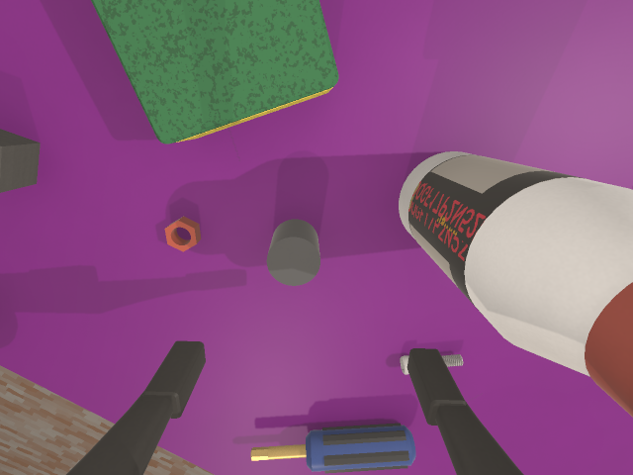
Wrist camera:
To line up with the nut, the gripper must shift left.
The side offset from the fingertips to the cylinder works out to 0.6 cm to the left.
The lateral and vertical move bringing the gripper in line with the screwdriver is 2.1 cm to the right and 10.8 cm down.
With the gripper as reference, the bottle sits to the right.
To be level with the screwdriver, the gripper must still advance 5.0 cm.
